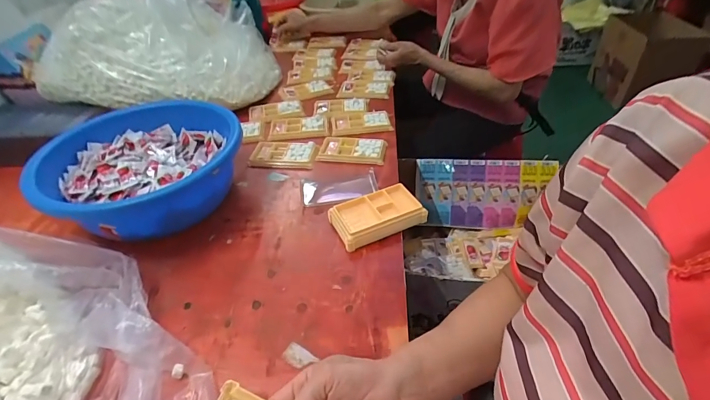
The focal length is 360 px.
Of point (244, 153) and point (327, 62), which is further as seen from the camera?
point (327, 62)

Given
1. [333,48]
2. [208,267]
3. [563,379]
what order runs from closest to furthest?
[563,379] → [208,267] → [333,48]

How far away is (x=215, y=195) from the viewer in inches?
22.23

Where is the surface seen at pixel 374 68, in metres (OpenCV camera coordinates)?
(0.057, -0.386, 1.046)

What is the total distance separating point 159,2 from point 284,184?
0.77 metres

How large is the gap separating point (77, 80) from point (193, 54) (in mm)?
253

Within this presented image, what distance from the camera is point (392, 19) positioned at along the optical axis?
1.18 meters

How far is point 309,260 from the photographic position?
53.4 cm

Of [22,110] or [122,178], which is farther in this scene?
[22,110]

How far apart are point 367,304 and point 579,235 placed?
302 millimetres

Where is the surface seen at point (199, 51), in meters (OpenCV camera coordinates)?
(-0.384, -0.366, 0.879)

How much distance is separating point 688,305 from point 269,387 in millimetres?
383

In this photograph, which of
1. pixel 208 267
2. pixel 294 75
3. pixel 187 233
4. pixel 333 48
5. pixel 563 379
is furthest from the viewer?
pixel 333 48

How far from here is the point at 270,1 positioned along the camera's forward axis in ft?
4.74

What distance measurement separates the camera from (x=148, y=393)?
389 mm

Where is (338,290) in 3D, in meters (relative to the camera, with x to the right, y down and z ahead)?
(-0.023, 0.126, 0.492)

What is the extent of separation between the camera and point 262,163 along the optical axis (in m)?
0.73

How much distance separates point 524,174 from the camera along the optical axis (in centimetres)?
86.6

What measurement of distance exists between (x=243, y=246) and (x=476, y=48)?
89.9 centimetres

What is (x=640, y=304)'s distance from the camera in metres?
0.19

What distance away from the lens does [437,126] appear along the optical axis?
3.636 ft

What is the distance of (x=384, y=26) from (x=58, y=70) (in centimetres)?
92.3

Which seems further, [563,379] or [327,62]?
[327,62]
